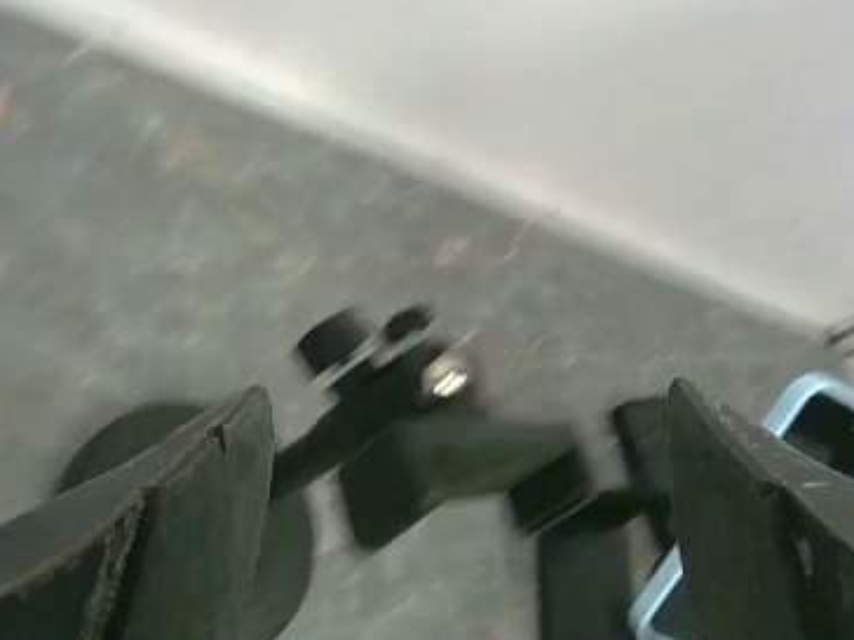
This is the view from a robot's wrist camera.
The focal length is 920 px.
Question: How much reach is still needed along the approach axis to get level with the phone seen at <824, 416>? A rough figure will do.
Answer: 0.15 m

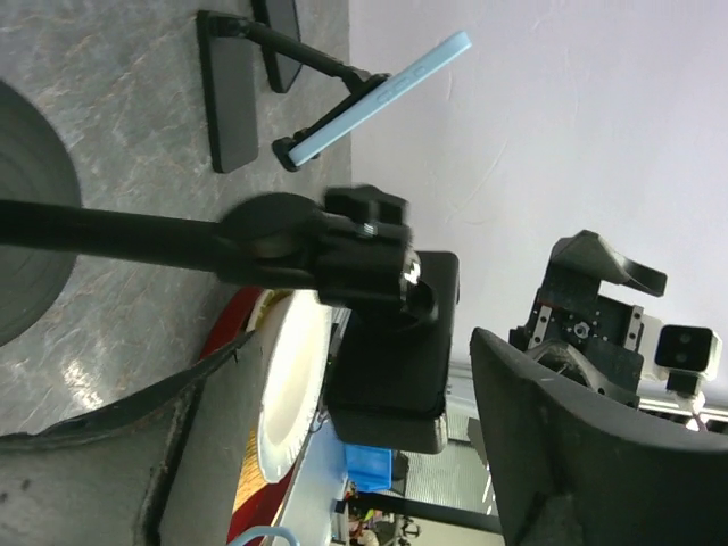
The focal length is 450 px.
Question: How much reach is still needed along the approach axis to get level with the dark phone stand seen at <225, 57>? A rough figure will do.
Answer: 0.26 m

